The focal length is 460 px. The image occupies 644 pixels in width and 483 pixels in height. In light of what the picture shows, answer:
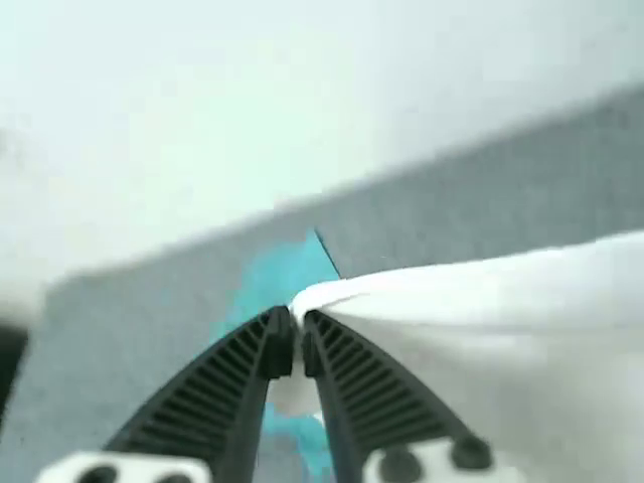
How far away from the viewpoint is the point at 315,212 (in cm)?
48.4

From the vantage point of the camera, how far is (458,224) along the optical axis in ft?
1.44

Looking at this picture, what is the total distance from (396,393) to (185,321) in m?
0.41

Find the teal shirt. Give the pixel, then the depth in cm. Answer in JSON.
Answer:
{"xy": [267, 282], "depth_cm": 46.8}

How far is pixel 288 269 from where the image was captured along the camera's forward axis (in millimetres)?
469

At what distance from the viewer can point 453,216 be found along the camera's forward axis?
0.45m

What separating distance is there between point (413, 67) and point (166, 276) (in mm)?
351

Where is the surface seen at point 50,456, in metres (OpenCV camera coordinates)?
(-0.249, 0.208, 0.437)

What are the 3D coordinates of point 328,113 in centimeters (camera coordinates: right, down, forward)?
(1.7, -13.5, 49.5)

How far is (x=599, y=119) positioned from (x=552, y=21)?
11.0cm

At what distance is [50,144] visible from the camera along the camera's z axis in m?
0.49

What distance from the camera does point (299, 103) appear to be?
1.590 feet

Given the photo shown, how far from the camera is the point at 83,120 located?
0.47 metres

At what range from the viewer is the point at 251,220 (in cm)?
54.0

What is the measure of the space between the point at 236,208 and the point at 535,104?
14.16 inches

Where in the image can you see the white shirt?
(483, 311)
